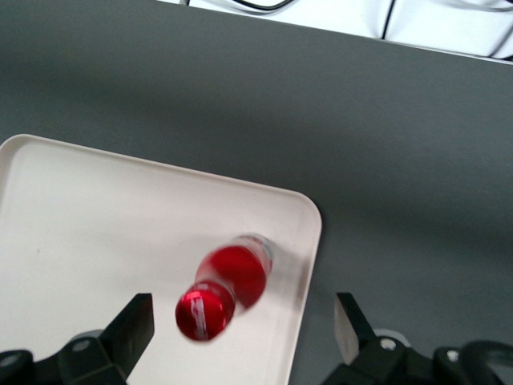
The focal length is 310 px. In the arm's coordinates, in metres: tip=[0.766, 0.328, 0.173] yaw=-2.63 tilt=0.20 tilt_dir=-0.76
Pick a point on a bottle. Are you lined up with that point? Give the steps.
Bottle: pixel (228, 289)
Spot straight below the gripper: (252, 273)
Error right in the image ~ -0.009 m
Error up in the image ~ 0.000 m
Image right, in the arm's axes = (cos(yaw), sin(yaw)) = (cos(-2.63), sin(-2.63)) = (-0.872, -0.490)
Image up, in the arm's axes = (-sin(yaw), cos(yaw)) = (0.490, -0.872)
Move = error right * image right + error up * image up = -0.009 * (-0.872, -0.490) + 0.000 * (0.490, -0.872) = (0.008, 0.004) m
New position = tip + move = (0.766, 0.328) + (0.008, 0.004) = (0.774, 0.332) m
Length of the move = sqrt(0.008**2 + 0.004**2) = 0.009 m
Lined up (within 0.02 m)? 0.009 < 0.02, so yes
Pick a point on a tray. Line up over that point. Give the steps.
Tray: pixel (105, 217)
Spot straight below the gripper: (252, 273)
Error right in the image ~ -0.178 m
Error up in the image ~ 0.041 m
Image right, in the arm's axes = (cos(yaw), sin(yaw)) = (cos(-2.63), sin(-2.63)) = (-0.872, -0.490)
Image up, in the arm's axes = (-sin(yaw), cos(yaw)) = (0.490, -0.872)
Move = error right * image right + error up * image up = -0.178 * (-0.872, -0.490) + 0.041 * (0.490, -0.872) = (0.175, 0.051) m
New position = tip + move = (0.766, 0.328) + (0.175, 0.051) = (0.941, 0.379) m
Length of the move = sqrt(0.175**2 + 0.051**2) = 0.182 m
Lined up before moving (within 0.02 m)? 0.182 >= 0.02, so no
